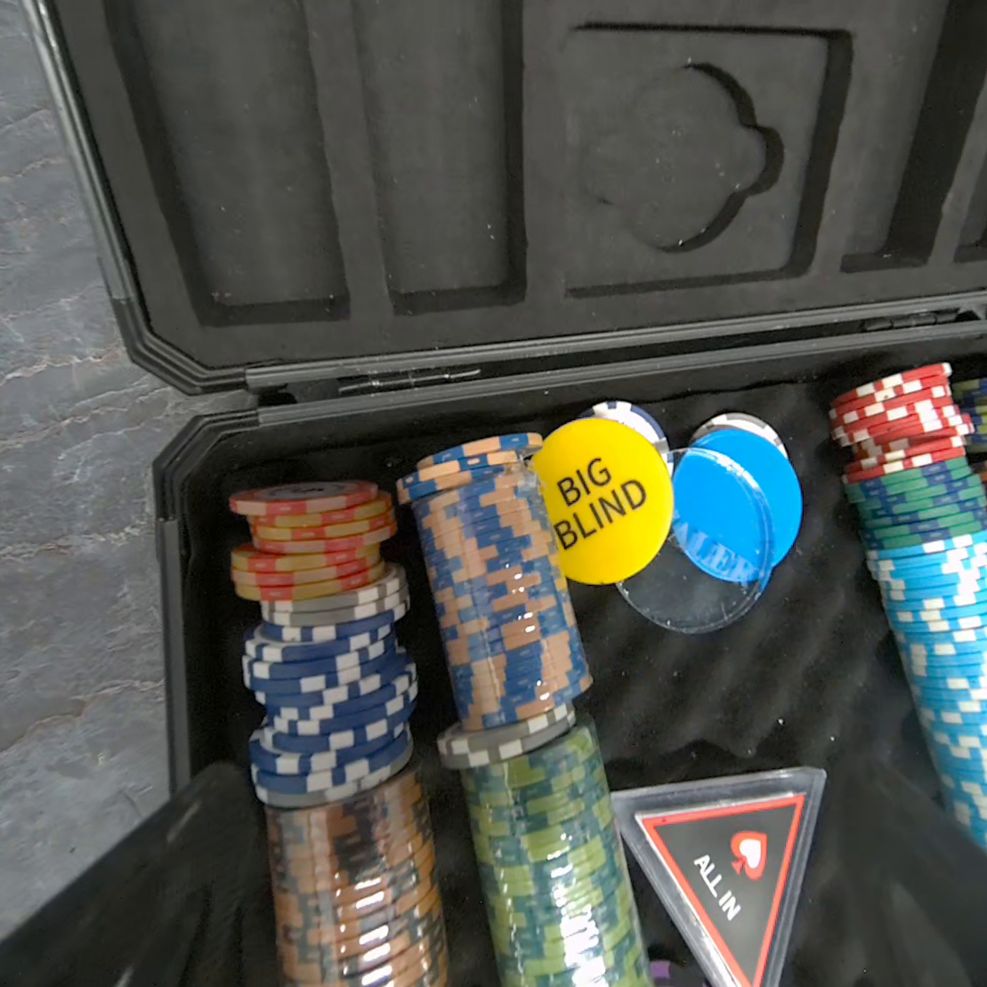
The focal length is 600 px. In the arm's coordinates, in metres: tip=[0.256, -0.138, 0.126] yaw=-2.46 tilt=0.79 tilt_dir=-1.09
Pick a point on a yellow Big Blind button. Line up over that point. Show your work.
Yellow Big Blind button: pixel (599, 467)
Going straight down, the gripper lands at: (493, 751)
Gap right in the picture: about 0.031 m
Gap up in the picture: about 0.071 m
Picture right, in the arm's axes = (cos(yaw), sin(yaw)) = (cos(-2.46), sin(-2.46)) = (-0.777, -0.630)
Picture up, in the arm's axes = (-sin(yaw), cos(yaw)) = (0.630, -0.777)
Move = gap right * picture right + gap up * picture up = 0.031 * (-0.777, -0.630) + 0.071 * (0.630, -0.777) = (0.021, -0.075) m
Goal = tip + move = (0.256, -0.138) + (0.021, -0.075) = (0.277, -0.213) m
Length of the move = sqrt(0.021^2 + (-0.075)^2) = 0.078 m
Already lined up (within 0.02 m)? 0.078 >= 0.02, so no
